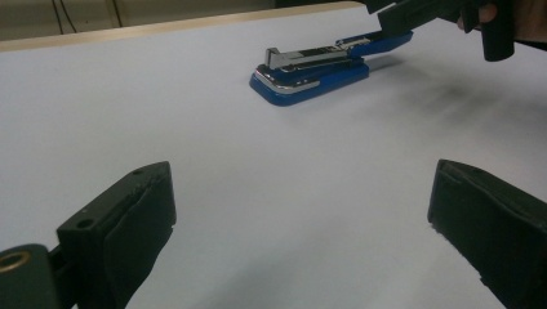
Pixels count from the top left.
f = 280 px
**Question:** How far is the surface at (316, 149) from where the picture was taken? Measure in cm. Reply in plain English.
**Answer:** Roughly 21.4 centimetres.

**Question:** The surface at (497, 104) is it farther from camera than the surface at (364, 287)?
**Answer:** yep

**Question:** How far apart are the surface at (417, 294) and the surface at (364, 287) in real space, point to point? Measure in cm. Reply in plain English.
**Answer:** Close to 2.7 centimetres.

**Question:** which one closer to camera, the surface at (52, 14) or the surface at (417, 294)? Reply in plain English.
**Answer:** The surface at (417, 294), I think.

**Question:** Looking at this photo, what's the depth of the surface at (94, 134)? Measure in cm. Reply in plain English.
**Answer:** The depth is 20.5 centimetres.

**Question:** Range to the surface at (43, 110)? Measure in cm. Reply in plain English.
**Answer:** 22.1 centimetres or so.

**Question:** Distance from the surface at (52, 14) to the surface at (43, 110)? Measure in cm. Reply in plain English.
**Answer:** About 118.3 centimetres, straight-line.

